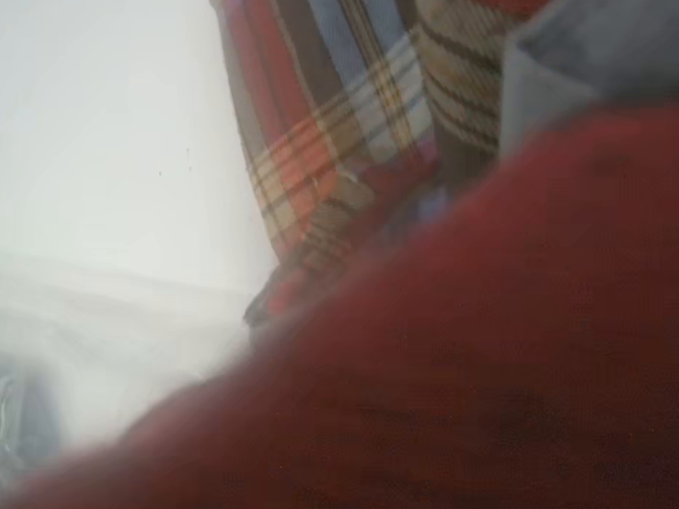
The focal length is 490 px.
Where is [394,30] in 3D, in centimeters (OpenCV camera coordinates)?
(1.4, -6.2, 15.7)

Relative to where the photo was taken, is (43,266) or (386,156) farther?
(43,266)

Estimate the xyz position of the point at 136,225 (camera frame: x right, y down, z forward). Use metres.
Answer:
(-0.098, -0.013, 0.220)

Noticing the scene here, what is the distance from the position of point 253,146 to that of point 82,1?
4.94 inches

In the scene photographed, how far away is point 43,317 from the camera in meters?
0.25

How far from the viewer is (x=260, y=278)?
7.73 inches

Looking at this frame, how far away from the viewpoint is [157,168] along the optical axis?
8.34 inches

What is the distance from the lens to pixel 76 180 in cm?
23.2

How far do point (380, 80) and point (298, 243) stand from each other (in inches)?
2.18

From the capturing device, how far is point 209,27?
19.4 cm

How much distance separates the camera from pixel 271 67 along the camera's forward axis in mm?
176

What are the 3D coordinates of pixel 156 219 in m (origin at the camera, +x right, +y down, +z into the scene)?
(-0.085, -0.015, 0.214)

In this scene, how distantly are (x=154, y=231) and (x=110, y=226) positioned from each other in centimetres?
3.0

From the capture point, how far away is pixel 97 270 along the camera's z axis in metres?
0.23

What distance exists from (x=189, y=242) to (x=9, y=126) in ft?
0.48

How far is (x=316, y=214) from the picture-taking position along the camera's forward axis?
17.1cm

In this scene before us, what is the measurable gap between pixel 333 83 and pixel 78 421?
0.729 ft

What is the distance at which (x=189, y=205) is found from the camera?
207 millimetres

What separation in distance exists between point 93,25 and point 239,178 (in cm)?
11.1
